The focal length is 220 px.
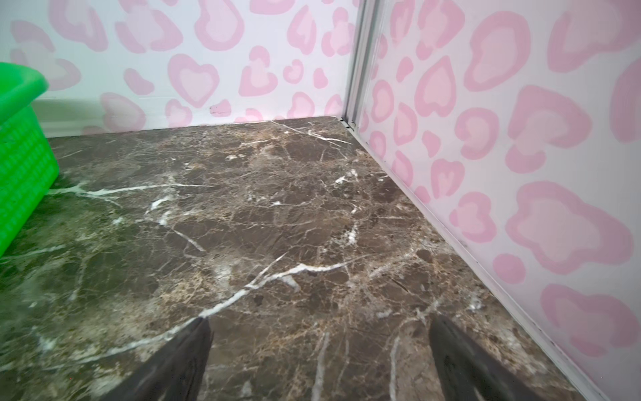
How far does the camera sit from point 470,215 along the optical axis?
299 mm

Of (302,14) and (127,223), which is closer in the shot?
(127,223)

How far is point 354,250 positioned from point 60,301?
242 mm

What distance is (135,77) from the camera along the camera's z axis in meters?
0.336

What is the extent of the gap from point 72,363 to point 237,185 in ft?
0.616

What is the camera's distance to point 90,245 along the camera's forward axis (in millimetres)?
206

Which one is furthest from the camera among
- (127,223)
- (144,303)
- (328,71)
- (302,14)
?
(328,71)

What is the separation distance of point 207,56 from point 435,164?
15.22 inches

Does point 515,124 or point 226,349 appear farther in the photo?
point 515,124

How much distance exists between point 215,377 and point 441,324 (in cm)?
14.7

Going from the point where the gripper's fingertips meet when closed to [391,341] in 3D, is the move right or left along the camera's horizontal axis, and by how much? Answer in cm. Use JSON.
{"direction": "right", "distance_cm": 5.7}

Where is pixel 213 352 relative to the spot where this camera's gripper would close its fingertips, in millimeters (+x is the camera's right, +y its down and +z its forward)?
(-73, 49, 64)

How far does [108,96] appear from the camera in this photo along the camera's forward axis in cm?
33.8

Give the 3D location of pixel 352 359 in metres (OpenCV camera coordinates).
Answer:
(0.024, 0.107, 0.163)

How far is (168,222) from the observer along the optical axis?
232mm

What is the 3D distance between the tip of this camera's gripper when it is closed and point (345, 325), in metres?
0.097

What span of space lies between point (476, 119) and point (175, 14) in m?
0.422

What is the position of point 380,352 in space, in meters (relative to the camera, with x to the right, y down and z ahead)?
(0.046, 0.106, 0.168)

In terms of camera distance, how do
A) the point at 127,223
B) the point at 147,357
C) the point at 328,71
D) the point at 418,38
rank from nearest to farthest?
the point at 147,357 → the point at 127,223 → the point at 418,38 → the point at 328,71

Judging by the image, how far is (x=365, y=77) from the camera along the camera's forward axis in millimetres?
442

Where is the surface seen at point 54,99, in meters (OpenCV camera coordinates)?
(-0.376, -0.135, 0.318)

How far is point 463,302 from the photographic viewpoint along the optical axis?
0.662 ft

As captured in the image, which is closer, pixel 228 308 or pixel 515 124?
pixel 228 308

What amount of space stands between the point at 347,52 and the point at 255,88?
186 mm

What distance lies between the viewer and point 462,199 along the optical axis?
12.04 inches

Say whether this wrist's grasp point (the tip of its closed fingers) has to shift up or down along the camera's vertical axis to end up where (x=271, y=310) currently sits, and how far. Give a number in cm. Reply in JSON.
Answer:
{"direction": "down", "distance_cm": 3.2}

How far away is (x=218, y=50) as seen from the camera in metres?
0.353
